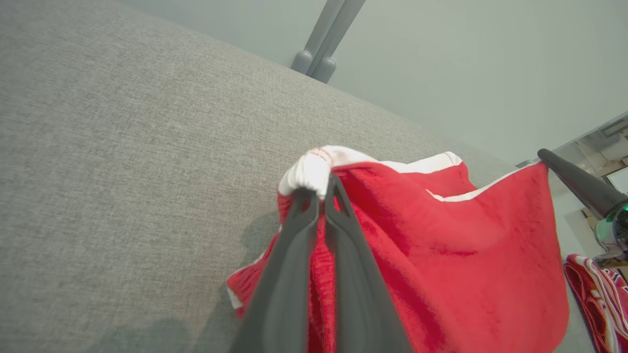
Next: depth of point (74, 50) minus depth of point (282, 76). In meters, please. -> -0.101 m
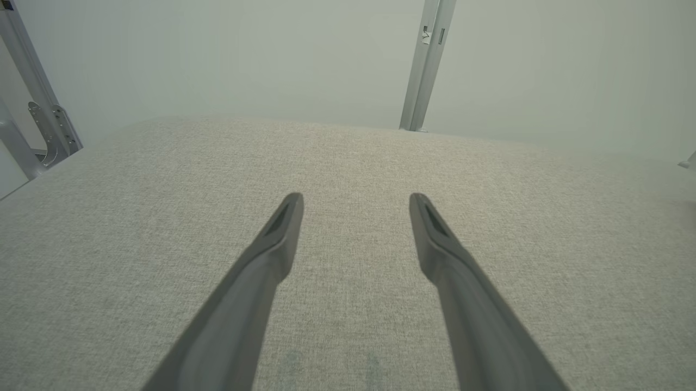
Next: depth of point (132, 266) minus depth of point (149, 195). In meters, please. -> -0.062 m
